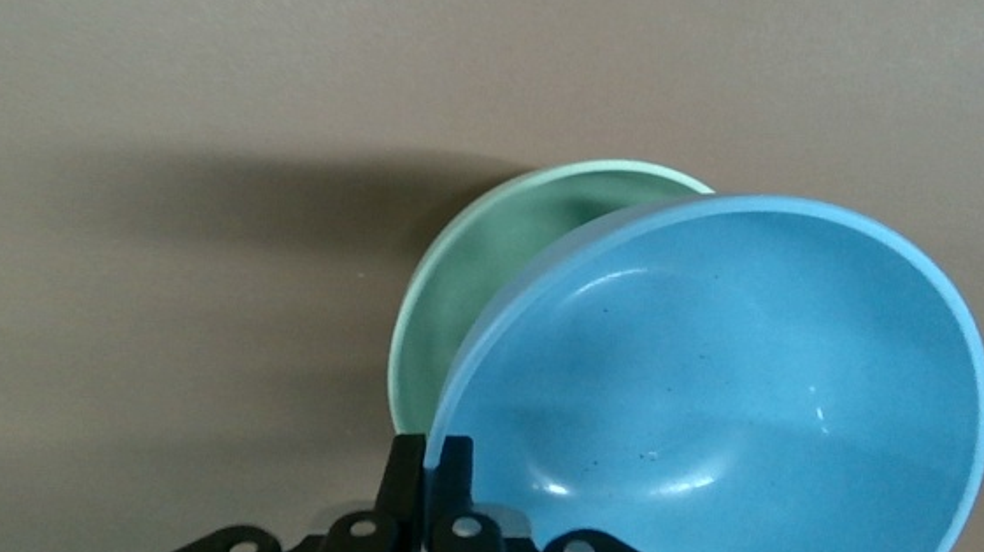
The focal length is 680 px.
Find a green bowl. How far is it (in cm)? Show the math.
Position in the image: (486, 247)
Endpoints: (388, 368), (633, 161)
Span in pixels = sqrt((633 - 388)**2 + (368 - 161)**2) = 321 px
Physical span ~ 10.1 cm
Distance = focal length * physical span / span in pixels = 680 * 10.1 / 321 = 21.4 cm
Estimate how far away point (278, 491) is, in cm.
27.2
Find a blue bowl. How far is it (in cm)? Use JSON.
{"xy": [739, 384], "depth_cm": 18.7}
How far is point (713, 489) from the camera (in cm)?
18.7
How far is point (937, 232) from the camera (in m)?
0.313
